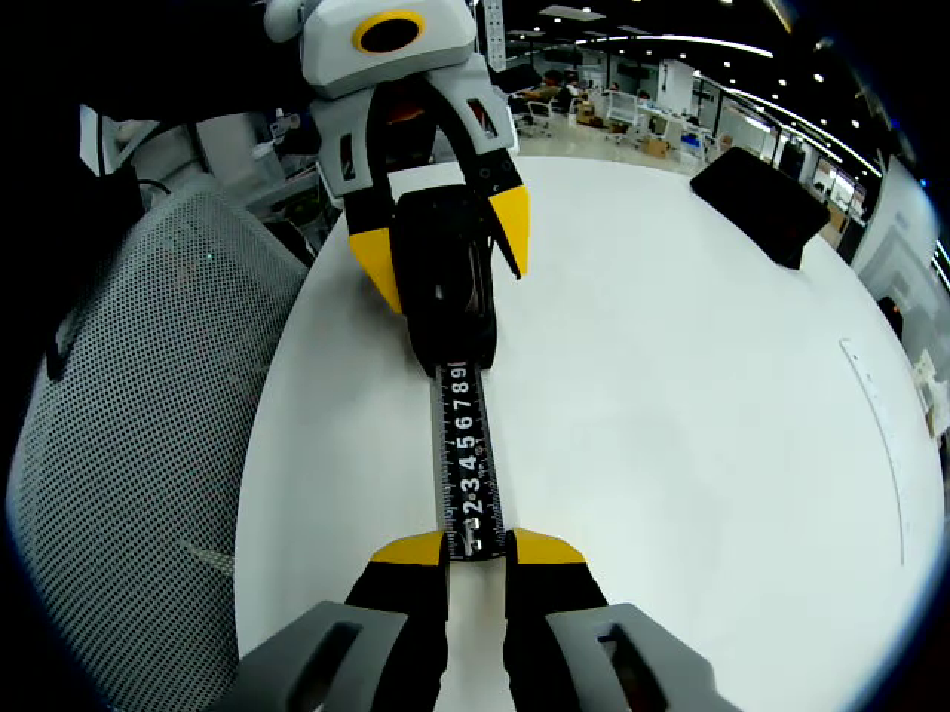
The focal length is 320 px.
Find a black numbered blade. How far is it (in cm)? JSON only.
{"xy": [469, 485], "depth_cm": 12.7}
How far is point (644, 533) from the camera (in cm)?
12.0
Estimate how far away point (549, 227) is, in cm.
26.2
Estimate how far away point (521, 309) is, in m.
0.20
